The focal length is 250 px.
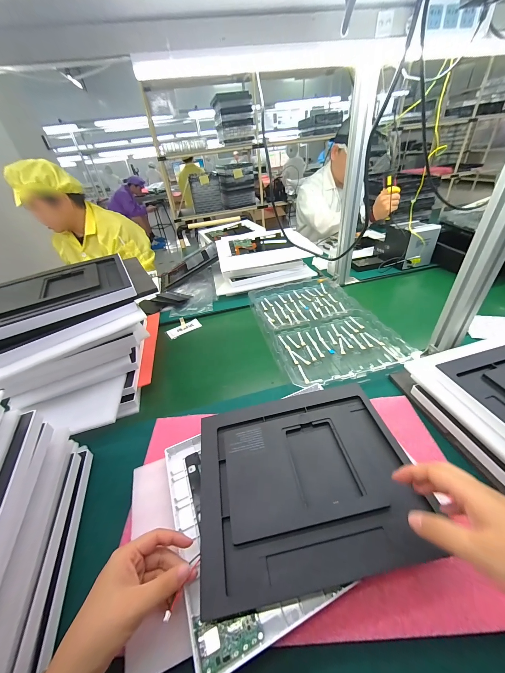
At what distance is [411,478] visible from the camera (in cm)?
25.1

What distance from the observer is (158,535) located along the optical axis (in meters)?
0.289

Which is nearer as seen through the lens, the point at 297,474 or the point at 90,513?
the point at 297,474

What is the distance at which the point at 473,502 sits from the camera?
19.7 cm

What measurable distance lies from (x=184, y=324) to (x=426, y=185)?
155.0cm

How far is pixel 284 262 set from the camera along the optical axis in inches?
36.26

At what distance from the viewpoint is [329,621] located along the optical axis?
26.3 cm

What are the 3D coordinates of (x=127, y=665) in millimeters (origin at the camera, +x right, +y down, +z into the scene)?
(-127, 334, 249)

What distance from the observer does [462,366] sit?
41.9 centimetres

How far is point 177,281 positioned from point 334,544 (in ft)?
3.135

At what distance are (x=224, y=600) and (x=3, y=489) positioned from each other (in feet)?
0.858

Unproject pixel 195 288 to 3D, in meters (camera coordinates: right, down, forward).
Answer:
(-0.221, -0.183, 0.944)

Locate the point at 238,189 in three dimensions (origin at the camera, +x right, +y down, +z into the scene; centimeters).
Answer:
(-14.0, -146.3, 244.5)

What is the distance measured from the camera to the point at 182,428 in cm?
47.5

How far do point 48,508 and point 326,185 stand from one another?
1.452 m

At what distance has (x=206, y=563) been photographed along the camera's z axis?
0.937 feet

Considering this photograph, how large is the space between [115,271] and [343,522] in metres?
0.619

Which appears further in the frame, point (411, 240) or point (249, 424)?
point (411, 240)

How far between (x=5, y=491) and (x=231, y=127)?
277.0 centimetres

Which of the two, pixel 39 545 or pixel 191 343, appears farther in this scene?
pixel 191 343

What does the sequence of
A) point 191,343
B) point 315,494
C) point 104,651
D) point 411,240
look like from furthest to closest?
point 411,240
point 191,343
point 315,494
point 104,651

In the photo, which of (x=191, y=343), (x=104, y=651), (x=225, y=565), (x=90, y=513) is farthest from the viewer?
(x=191, y=343)

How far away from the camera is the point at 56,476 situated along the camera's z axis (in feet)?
1.186
